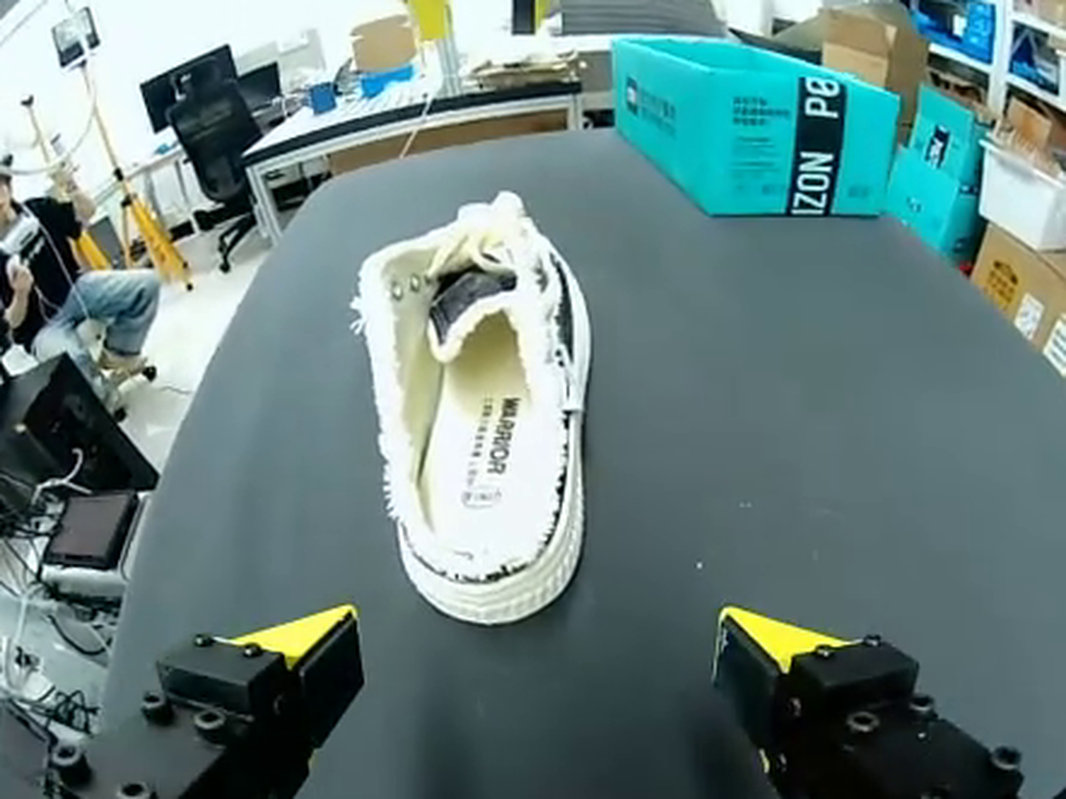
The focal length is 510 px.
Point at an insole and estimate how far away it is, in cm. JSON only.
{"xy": [483, 447], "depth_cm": 22.1}
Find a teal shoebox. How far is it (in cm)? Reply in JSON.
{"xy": [756, 131], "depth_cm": 36.9}
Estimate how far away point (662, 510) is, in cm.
22.8
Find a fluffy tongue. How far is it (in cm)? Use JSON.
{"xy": [488, 300], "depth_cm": 19.6}
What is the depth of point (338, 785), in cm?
15.0
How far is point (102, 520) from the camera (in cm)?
76.5
